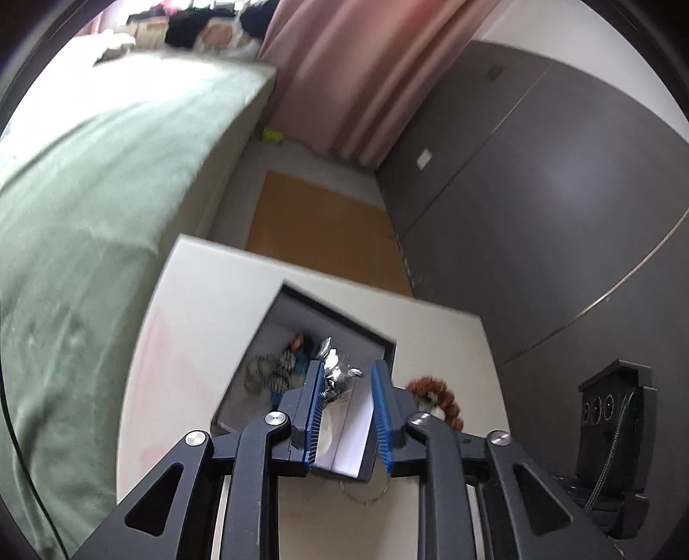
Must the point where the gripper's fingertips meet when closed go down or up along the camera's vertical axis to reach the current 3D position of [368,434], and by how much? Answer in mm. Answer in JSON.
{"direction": "down", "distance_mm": 59}

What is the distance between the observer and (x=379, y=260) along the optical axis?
1.10 metres

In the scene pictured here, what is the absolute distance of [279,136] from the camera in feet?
4.18

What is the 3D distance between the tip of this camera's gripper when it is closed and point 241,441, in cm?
7.3

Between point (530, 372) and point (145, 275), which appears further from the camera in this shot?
point (530, 372)

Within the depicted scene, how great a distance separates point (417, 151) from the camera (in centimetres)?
120.8

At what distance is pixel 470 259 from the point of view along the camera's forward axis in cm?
83.6

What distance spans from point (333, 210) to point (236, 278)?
1.00 m

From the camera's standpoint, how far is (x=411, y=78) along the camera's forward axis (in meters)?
1.02

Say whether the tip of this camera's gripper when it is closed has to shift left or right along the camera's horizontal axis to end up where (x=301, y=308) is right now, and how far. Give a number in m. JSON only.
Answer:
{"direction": "left", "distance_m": 0.036}

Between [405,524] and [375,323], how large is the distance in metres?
0.22

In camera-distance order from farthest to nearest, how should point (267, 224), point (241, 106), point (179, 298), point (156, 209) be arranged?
point (267, 224) → point (241, 106) → point (156, 209) → point (179, 298)

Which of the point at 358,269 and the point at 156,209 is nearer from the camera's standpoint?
the point at 156,209

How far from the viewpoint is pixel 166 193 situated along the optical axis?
25.7 centimetres

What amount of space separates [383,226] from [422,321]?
1.02 m

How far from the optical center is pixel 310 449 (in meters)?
0.07

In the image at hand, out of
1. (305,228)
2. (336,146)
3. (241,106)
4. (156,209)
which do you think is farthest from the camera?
(336,146)

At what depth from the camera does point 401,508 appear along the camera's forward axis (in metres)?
0.18

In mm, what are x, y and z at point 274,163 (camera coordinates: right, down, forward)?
(-364, -681, 1182)

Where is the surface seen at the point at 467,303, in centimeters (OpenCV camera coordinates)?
(40.0, 1.5, 81.8)

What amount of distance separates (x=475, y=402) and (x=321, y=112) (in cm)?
146.3

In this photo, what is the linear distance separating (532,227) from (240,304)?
2.567 feet

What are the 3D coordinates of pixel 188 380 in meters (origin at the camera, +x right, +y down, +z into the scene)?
(-0.120, 0.062, 0.169)

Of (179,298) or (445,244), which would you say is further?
(445,244)

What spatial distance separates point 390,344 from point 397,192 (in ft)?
4.24

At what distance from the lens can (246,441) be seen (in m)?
0.06

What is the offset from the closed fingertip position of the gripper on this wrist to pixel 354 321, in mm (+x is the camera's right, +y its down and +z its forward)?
(6, -17, 77)
